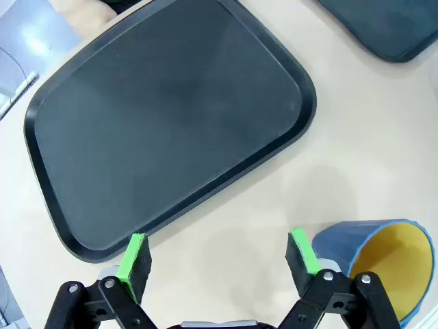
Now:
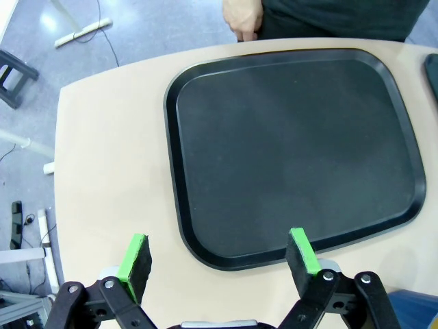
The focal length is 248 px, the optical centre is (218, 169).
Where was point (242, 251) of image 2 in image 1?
[115, 238]
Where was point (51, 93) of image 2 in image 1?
hidden
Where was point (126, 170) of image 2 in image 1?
[20, 203]
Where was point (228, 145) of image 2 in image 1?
[74, 144]
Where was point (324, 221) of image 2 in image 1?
[183, 177]
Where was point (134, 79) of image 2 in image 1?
[8, 126]
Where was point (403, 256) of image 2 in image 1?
[322, 178]
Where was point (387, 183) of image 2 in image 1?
[253, 100]
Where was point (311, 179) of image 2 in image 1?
[153, 139]
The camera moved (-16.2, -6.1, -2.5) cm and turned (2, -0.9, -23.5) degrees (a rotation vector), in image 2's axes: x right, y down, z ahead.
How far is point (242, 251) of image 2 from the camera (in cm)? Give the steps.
In image 1: (115, 238)
Lens distortion: too large to triangulate
Estimated depth ≈ 27.8 cm
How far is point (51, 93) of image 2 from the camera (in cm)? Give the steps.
In image 1: hidden, so can't triangulate
Estimated depth ≈ 136.0 cm
